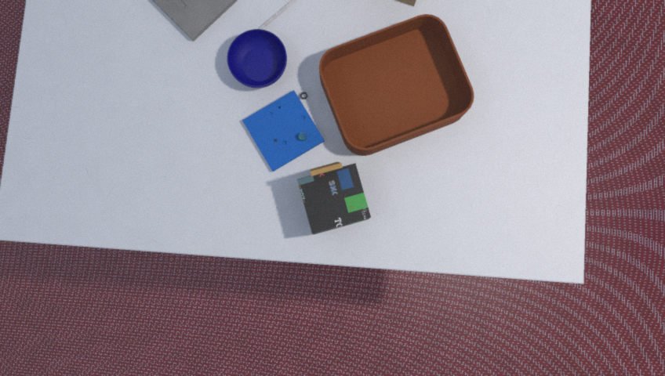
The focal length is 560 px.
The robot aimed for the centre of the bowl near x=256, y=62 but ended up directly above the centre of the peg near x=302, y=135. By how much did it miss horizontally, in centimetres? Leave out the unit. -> 16.8
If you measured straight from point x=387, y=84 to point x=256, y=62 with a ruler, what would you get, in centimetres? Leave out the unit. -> 25.6
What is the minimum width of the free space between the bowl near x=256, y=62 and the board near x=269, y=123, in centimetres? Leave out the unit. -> 2.9
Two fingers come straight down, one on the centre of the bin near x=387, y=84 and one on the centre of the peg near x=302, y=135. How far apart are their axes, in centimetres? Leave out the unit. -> 19.4
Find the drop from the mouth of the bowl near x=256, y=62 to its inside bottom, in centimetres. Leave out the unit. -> 3.7
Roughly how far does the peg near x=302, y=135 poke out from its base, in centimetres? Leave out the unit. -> 1.1
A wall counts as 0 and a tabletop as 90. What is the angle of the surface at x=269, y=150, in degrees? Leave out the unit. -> 90
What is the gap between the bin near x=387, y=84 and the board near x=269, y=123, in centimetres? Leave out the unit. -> 3.3
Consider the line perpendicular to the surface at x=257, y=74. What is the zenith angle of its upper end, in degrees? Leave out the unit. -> 0
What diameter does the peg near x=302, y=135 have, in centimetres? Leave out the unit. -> 1.4
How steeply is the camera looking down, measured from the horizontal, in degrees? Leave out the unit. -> 84
